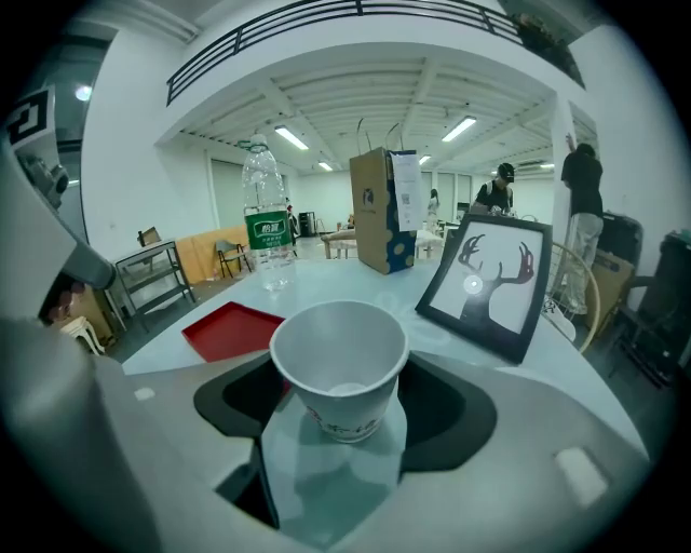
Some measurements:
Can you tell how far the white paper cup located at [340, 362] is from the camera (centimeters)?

10.8 centimeters

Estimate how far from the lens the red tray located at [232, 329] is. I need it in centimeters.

20.6 centimeters

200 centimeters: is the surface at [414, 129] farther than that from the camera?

yes

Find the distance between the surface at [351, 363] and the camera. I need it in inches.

4.2 inches

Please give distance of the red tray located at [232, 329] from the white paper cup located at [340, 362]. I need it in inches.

7.5 inches

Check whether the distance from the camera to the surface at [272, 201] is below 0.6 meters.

yes

